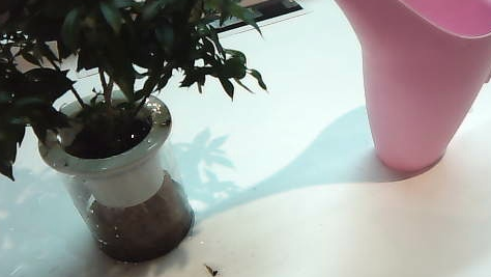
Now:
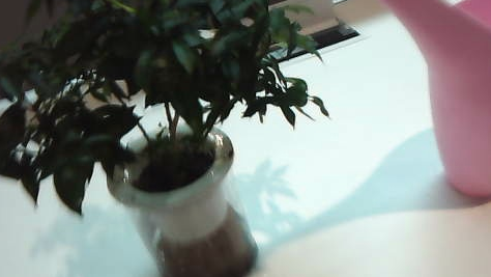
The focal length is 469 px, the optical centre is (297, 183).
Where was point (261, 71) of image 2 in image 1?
[200, 40]
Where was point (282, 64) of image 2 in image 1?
[221, 35]
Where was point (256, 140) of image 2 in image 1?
[194, 110]
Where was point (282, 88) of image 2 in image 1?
[221, 60]
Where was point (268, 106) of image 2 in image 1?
[207, 77]
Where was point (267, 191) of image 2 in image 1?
[205, 160]
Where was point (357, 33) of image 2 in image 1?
[300, 7]
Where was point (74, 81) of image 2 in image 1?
[3, 42]
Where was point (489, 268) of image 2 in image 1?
[407, 235]
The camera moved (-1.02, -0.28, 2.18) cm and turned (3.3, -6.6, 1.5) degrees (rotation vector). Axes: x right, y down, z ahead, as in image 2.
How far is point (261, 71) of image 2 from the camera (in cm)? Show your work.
Same point in image 1: (200, 40)
Lens distortion: small
Without the rotation = (200, 40) rotated by (-3.3, 6.6, -1.5) degrees = (253, 73)
Shift in x = 253 - 261 = -8 px, too small to triangulate
Depth ≈ 37.5 cm
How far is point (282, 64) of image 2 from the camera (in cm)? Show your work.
Same point in image 1: (221, 35)
Lens distortion: small
Without the rotation = (221, 35) rotated by (-3.3, 6.6, -1.5) degrees = (273, 67)
Shift in x = 273 - 282 = -9 px, too small to triangulate
Depth ≈ 78.2 cm
